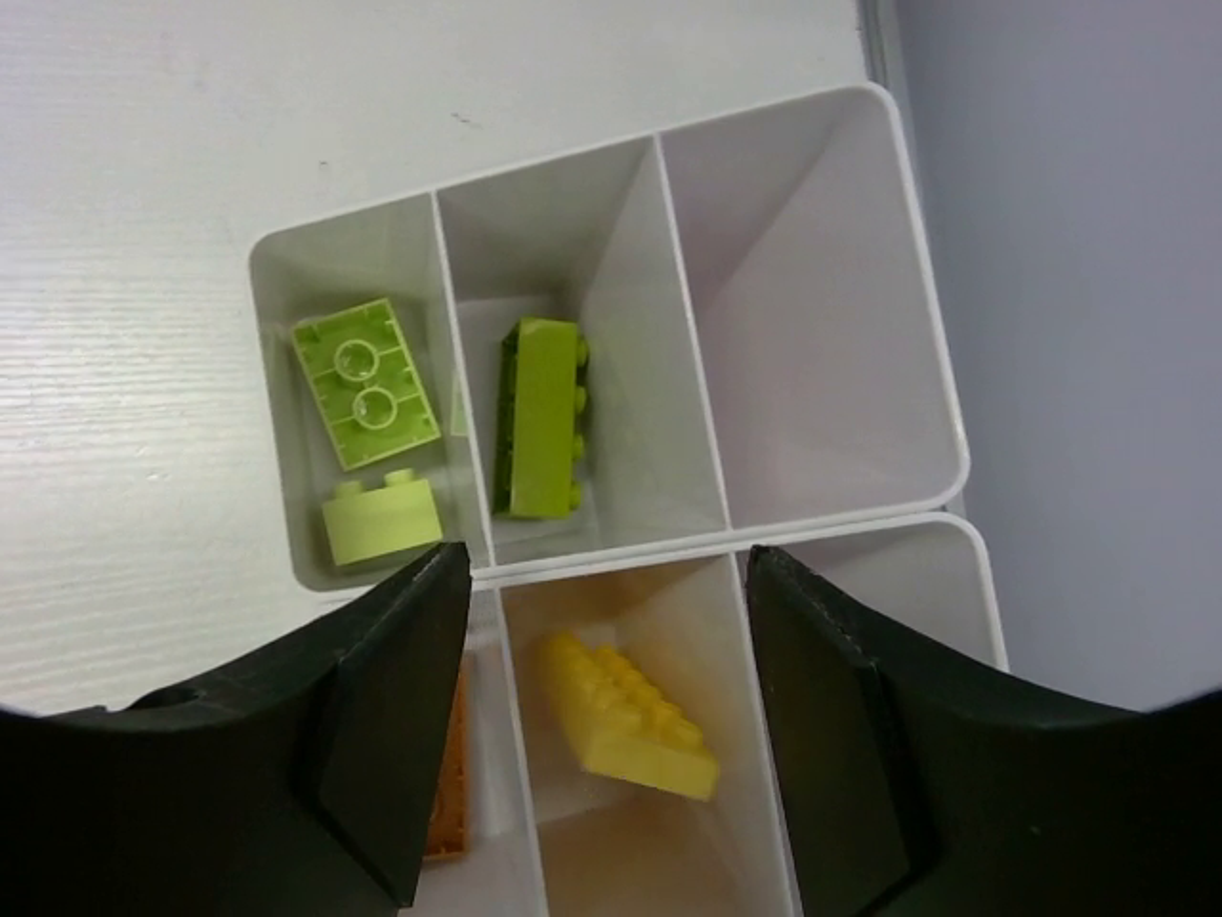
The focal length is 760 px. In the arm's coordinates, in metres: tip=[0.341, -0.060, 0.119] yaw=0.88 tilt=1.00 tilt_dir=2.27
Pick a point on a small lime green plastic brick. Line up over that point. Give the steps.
Small lime green plastic brick: at (354, 354)
Spot straight below the gripper: (580, 559)
Offset right in the image ~ -0.056 m
Offset up in the image ~ 0.063 m
Image right, in the arm's axes = (cos(yaw), sin(yaw)) = (cos(0.88), sin(0.88)) = (0.637, 0.771)
Image up, in the arm's axes = (-sin(yaw), cos(yaw)) = (-0.771, 0.637)
Move = offset right * image right + offset up * image up = -0.056 * (0.637, 0.771) + 0.063 * (-0.771, 0.637) = (-0.084, -0.003) m
Target = tip + move = (0.341, -0.060) + (-0.084, -0.003) = (0.257, -0.063) m
Distance to move = sqrt((-0.084)**2 + (-0.003)**2) = 0.084 m
Already lined up (within 0.02 m)? 0.084 >= 0.02, so no
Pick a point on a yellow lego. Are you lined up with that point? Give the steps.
Yellow lego: at (625, 734)
Spot straight below the gripper: (580, 559)
Offset right in the image ~ 0.018 m
Offset up in the image ~ -0.047 m
Image right, in the arm's axes = (cos(yaw), sin(yaw)) = (cos(0.88), sin(0.88)) = (0.637, 0.771)
Image up, in the arm's axes = (-sin(yaw), cos(yaw)) = (-0.771, 0.637)
Move = offset right * image right + offset up * image up = 0.018 * (0.637, 0.771) + (-0.047) * (-0.771, 0.637) = (0.048, -0.016) m
Target = tip + move = (0.341, -0.060) + (0.048, -0.016) = (0.389, -0.076) m
Distance to move = sqrt(0.048**2 + (-0.016)**2) = 0.051 m
Lined up (within 0.02 m)? 0.051 >= 0.02, so no
